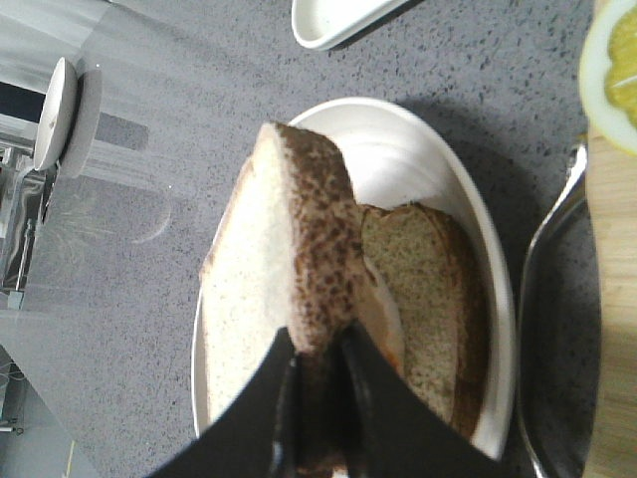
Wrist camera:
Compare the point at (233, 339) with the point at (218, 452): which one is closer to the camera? The point at (218, 452)
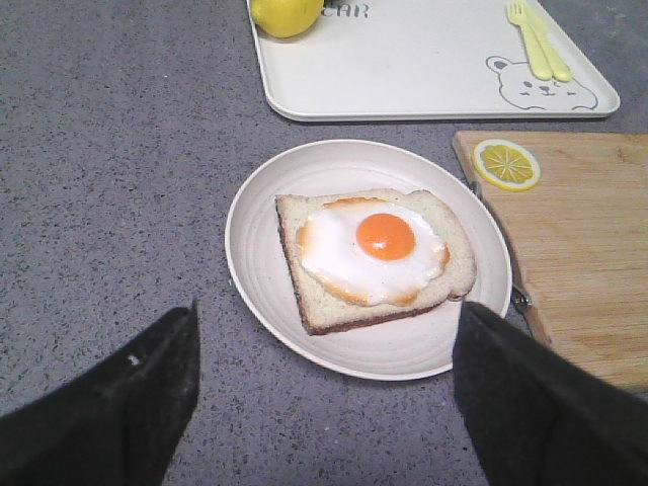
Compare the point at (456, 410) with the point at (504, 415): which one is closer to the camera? The point at (504, 415)
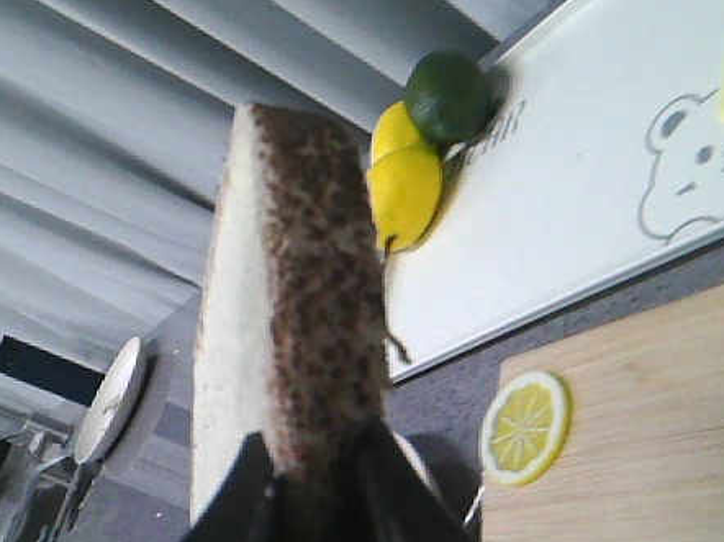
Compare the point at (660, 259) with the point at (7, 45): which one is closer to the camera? The point at (660, 259)
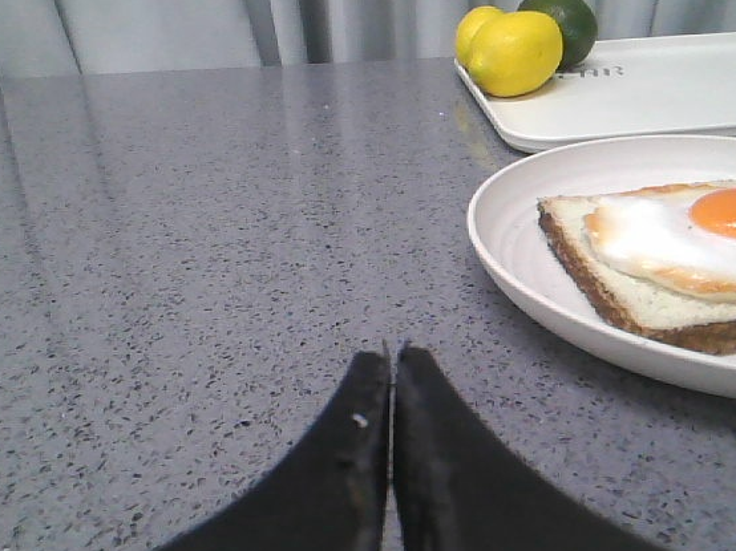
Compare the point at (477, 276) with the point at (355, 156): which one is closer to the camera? The point at (477, 276)
